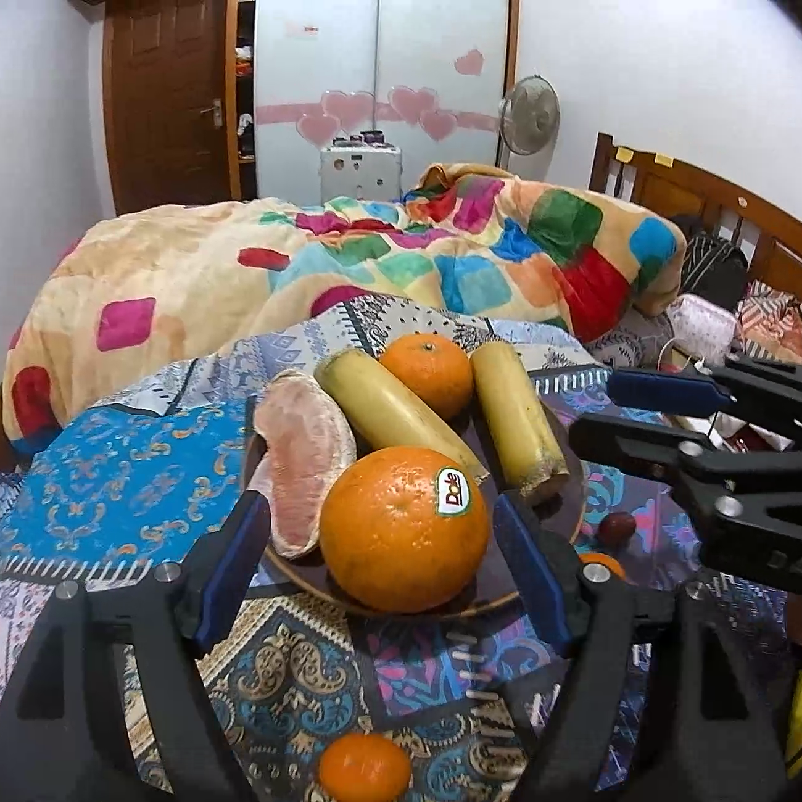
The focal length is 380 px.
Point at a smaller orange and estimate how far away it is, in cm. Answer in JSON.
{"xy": [429, 373], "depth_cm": 22.3}
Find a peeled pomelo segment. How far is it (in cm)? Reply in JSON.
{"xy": [308, 463], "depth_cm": 17.4}
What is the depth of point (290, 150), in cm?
157.4
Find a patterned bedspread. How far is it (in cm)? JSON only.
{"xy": [123, 493], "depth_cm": 19.8}
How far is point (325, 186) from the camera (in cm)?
146.1
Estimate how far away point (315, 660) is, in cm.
13.7
